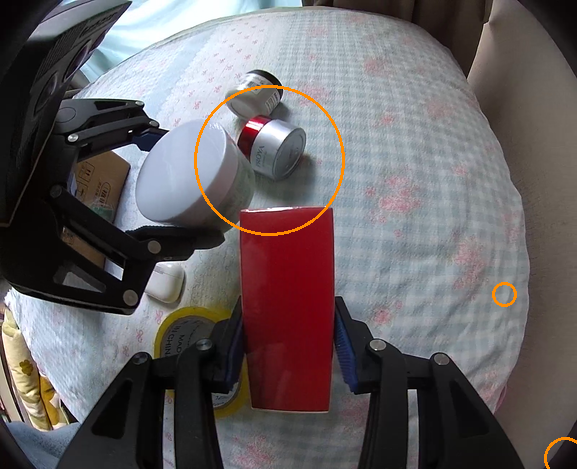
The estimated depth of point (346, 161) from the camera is 20.6 centimeters.
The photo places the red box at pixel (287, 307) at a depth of 9.5 centimeters.
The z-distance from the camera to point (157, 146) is 11.8 centimeters.
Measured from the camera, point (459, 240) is 17.0 centimeters away.
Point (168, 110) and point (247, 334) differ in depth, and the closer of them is point (247, 334).
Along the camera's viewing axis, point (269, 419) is 16.2 centimeters out.
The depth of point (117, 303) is 7.7 centimeters.
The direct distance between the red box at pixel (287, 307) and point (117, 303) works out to 8.1 centimeters.
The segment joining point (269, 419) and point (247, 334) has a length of 14.0 centimeters.
